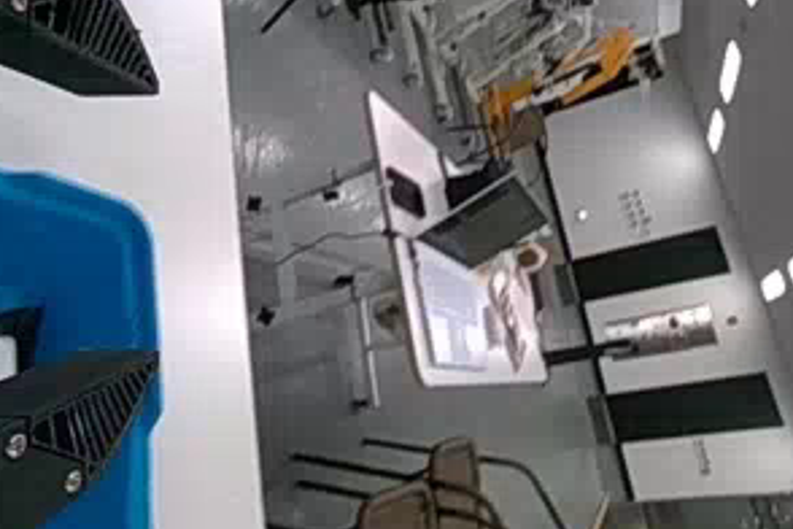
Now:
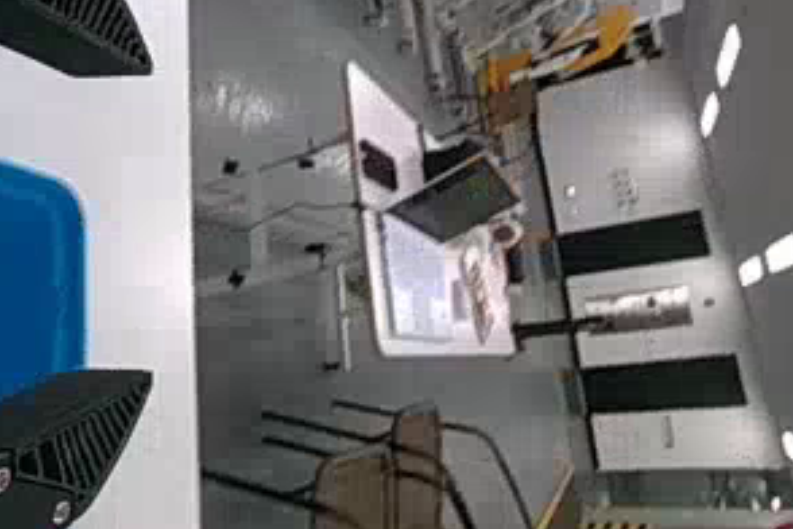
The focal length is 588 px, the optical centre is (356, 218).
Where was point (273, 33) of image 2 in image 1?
[284, 72]
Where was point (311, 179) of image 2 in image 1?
[336, 211]
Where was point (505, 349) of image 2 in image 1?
[539, 376]
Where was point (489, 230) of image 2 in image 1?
[514, 255]
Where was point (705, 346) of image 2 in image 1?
[733, 366]
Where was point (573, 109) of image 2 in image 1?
[580, 132]
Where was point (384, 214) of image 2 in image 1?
[414, 241]
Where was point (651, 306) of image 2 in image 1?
[673, 327]
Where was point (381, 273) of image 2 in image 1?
[416, 301]
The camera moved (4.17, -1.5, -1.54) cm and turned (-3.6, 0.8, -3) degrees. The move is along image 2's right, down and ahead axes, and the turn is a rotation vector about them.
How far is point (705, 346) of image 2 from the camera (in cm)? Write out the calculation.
Match in image 1: (733, 366)
Lens distortion: small
With the camera's turn undone = (733, 366) rotated by (3.6, -0.8, 3) degrees = (709, 345)
Disparity in x = 709 - 705 = 4 px, too small to triangulate
Depth ≈ 676.6 cm
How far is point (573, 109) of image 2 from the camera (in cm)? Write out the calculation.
Match in image 1: (580, 132)
Lens distortion: small
With the camera's turn undone = (580, 132) rotated by (3.6, -0.8, 3) degrees = (578, 106)
Disparity in x = 578 - 573 = 5 px, too small to triangulate
Depth ≈ 757.0 cm
